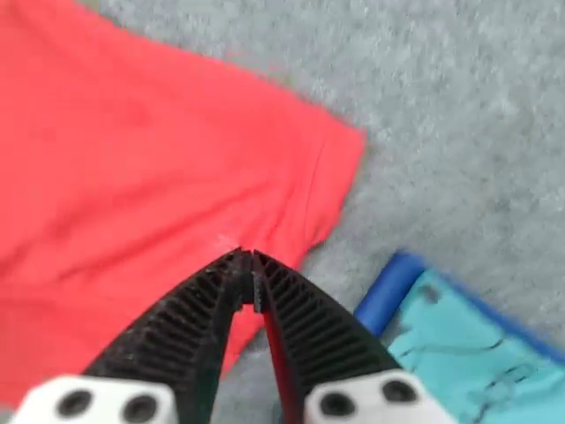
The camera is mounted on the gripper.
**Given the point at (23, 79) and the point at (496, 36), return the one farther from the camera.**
the point at (496, 36)

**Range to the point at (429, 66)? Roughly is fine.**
around 21 cm

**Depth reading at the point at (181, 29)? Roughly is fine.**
around 19 cm

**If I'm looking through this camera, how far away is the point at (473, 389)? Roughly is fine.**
around 22 cm

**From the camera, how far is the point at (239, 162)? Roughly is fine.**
around 21 cm

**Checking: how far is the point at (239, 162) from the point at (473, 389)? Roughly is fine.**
around 18 cm

